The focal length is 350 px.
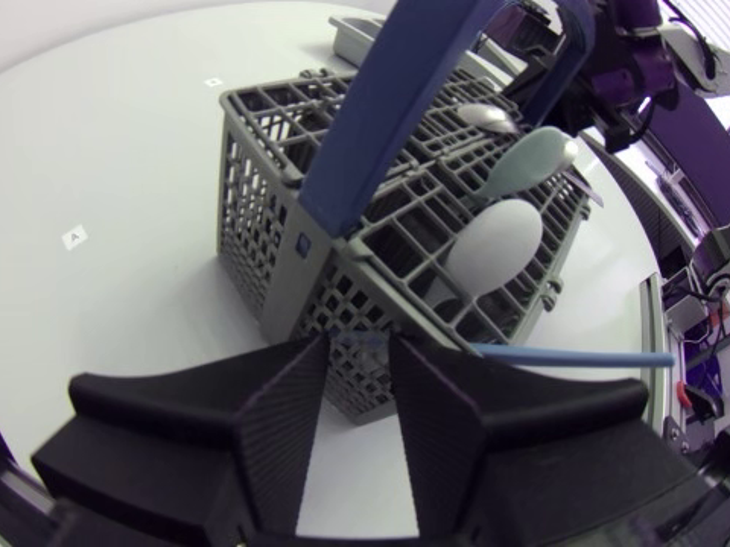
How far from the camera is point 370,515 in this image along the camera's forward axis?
0.528ft

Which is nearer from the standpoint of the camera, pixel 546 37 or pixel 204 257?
pixel 204 257

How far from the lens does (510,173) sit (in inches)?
5.53

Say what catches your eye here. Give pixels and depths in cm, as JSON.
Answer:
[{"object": "white spoon", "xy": [498, 249], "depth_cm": 11.7}, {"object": "pale green spoon", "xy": [537, 152], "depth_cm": 13.7}, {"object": "metal spoon", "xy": [485, 113], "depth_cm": 17.9}]

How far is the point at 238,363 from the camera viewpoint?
0.069 meters

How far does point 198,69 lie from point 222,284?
287mm

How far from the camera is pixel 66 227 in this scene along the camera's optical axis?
17.2cm

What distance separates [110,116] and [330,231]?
0.297 metres

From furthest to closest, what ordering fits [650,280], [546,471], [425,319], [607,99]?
1. [650,280]
2. [607,99]
3. [425,319]
4. [546,471]

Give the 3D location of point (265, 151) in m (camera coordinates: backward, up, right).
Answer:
(-0.115, 0.044, -0.036)

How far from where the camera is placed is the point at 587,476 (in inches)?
1.35

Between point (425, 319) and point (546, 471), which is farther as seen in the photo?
point (425, 319)

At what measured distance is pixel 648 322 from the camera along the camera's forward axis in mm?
369

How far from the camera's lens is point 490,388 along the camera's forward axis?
2.22 inches

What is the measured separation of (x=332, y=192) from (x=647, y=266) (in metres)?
0.690

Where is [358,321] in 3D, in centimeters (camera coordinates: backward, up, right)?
(-12.3, -1.7, -0.2)

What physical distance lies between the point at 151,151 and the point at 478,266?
265 millimetres

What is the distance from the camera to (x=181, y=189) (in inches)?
8.95
